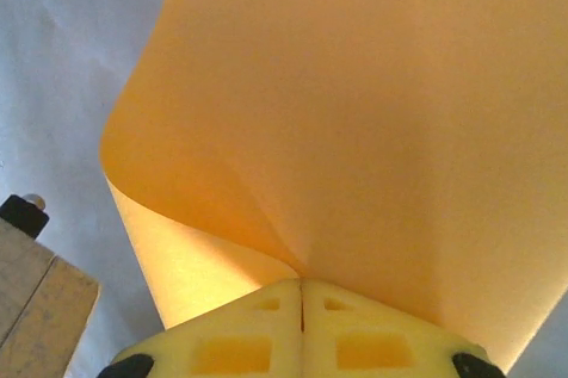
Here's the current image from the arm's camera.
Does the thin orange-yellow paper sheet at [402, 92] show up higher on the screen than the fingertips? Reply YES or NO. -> YES.
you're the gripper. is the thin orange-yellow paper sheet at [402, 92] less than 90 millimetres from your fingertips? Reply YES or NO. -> YES.
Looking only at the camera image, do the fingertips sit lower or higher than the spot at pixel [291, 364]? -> Higher.
